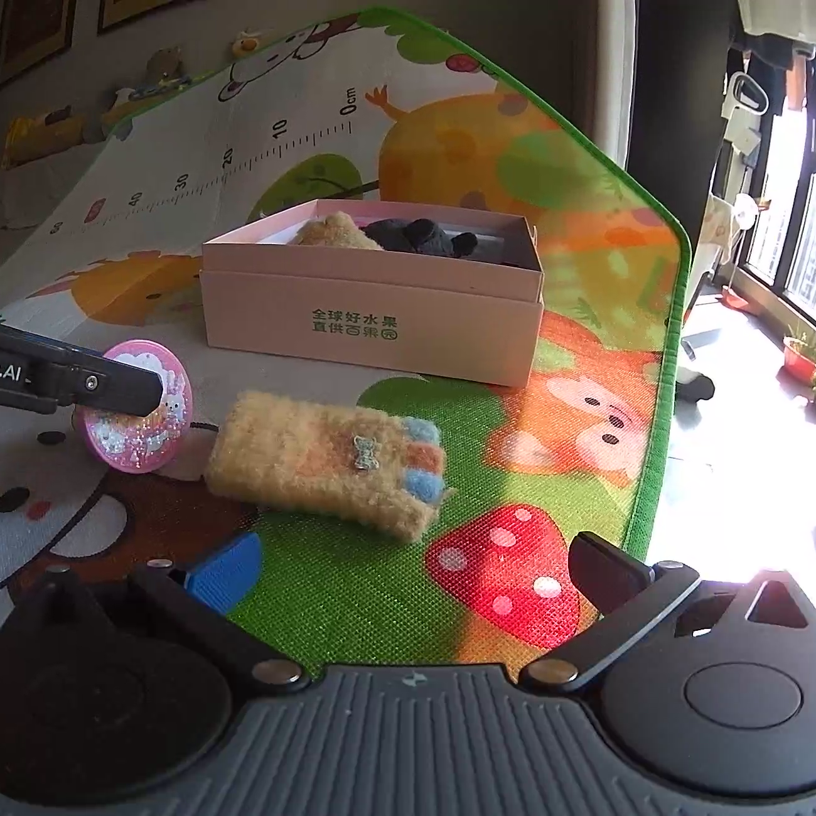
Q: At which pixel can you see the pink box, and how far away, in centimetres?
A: (370,313), 25.0 cm
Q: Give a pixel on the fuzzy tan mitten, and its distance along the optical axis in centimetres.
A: (326,461), 17.6 cm
